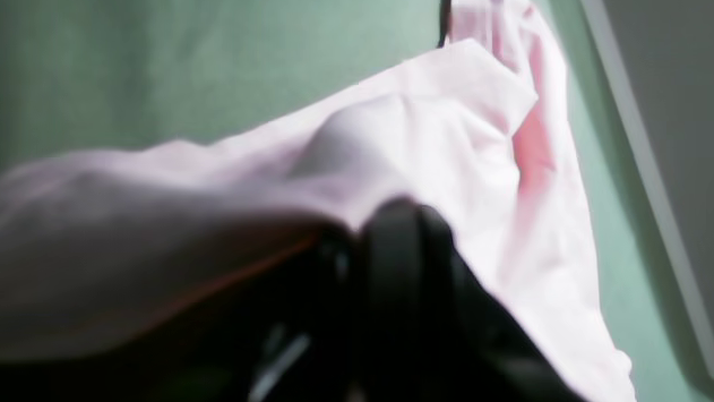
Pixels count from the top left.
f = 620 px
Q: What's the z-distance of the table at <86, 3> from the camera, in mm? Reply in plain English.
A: I'd say 248 mm.
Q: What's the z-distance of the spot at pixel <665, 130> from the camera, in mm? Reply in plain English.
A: I'd say 673 mm.
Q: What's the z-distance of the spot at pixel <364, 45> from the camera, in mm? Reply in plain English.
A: I'd say 366 mm.
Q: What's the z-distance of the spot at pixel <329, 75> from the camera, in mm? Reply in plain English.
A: I'd say 337 mm.
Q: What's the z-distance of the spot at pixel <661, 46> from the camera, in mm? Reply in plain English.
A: I'd say 646 mm.
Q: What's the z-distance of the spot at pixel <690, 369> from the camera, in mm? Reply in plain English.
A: I'd say 655 mm.
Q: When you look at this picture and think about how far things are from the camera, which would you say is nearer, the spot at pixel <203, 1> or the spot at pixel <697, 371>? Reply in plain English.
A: The spot at pixel <203, 1> is in front.
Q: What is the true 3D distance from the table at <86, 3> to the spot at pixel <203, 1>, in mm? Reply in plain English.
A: 56 mm
